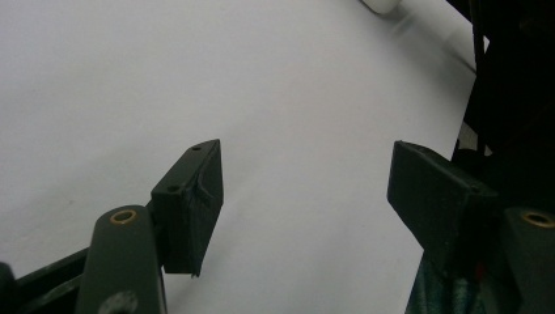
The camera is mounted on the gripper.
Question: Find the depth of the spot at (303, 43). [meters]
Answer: 0.267 meters

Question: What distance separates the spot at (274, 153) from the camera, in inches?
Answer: 7.8 inches

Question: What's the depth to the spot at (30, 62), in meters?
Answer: 0.157 meters

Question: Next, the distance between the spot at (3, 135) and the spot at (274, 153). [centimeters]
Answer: 14.4 centimeters

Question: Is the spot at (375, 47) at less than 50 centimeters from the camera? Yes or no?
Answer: yes

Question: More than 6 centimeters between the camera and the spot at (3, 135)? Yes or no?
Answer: yes

